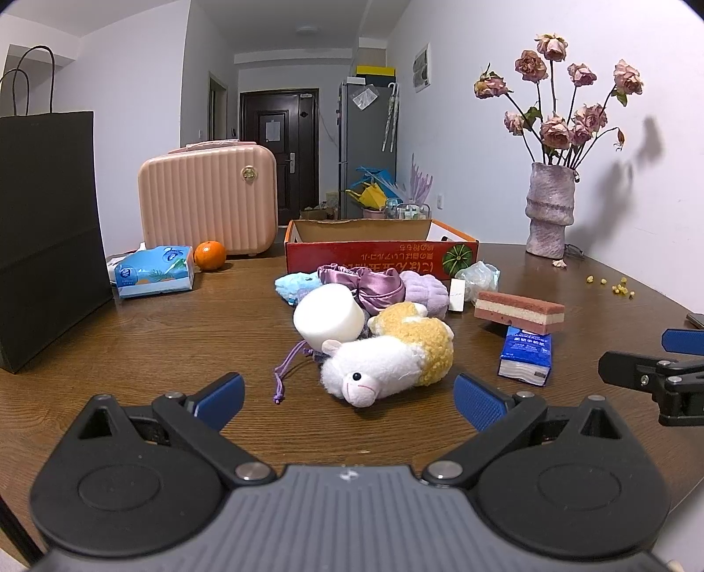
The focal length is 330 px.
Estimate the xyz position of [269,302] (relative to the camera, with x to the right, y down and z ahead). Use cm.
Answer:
(-11.4, 1.2, 45.9)

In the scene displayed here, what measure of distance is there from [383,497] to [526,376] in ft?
0.925

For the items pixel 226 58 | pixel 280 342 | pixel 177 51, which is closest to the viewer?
pixel 280 342

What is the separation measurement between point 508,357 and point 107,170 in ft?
10.837

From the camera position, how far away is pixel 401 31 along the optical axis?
2400 mm

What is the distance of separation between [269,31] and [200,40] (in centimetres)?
105.8

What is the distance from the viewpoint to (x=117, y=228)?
247.5 centimetres

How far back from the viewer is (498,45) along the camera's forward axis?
1044mm

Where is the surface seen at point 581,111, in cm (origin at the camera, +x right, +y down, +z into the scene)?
(50.8, -40.3, 50.8)

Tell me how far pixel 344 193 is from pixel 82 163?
113.21 inches

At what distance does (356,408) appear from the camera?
0.260 m

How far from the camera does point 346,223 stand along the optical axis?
0.712 metres

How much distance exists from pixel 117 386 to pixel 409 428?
27.9cm

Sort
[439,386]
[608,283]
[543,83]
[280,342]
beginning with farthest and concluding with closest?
[543,83] → [608,283] → [280,342] → [439,386]

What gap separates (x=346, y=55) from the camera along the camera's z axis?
3.714m

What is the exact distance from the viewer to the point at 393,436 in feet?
0.755

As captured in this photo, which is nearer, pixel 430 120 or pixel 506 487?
pixel 506 487

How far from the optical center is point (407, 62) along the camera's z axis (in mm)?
2368

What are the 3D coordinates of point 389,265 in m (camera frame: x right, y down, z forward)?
(0.063, -0.047, 0.525)

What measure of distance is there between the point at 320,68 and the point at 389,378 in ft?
16.429

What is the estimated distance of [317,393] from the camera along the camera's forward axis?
278 mm

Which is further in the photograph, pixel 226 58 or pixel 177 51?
pixel 226 58
